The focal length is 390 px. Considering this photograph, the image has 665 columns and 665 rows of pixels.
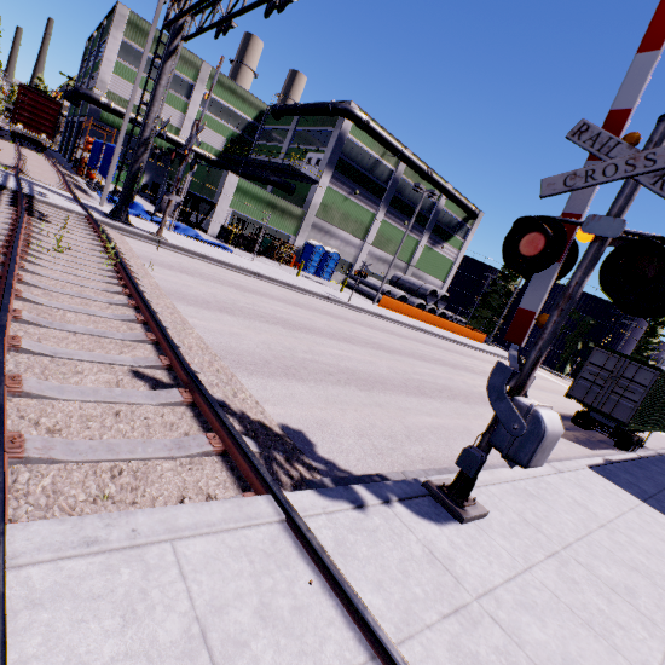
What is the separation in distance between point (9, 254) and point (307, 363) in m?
6.32

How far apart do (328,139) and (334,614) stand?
38.4 m

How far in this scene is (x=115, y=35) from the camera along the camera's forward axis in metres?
35.2

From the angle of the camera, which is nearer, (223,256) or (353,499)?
(353,499)

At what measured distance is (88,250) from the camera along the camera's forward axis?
10.4m

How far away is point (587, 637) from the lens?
375cm

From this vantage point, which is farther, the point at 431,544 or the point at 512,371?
the point at 512,371

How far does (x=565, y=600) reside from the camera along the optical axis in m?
4.18

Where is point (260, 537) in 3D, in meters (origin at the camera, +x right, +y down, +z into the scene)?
(-0.60, 1.71, 3.20)

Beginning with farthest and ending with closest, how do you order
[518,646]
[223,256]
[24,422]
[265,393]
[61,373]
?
[223,256] → [265,393] → [61,373] → [24,422] → [518,646]

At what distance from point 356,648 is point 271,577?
2.45 ft

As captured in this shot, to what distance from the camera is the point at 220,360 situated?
7.21m

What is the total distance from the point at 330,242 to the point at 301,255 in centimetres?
387

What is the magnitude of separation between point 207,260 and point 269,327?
8415 mm

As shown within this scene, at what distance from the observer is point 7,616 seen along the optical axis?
198cm

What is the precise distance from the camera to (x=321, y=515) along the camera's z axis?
380cm

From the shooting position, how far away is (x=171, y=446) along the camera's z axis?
13.2ft

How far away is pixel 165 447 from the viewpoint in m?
3.97

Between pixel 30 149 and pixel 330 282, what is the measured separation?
30613mm

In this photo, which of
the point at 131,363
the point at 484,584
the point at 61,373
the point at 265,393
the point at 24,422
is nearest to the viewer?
the point at 24,422

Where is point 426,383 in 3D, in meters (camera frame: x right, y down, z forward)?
(3.12, 1.72, 12.92)

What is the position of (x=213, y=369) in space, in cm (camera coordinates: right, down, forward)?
(-202, 63, 654)

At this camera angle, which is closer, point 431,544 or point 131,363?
point 431,544
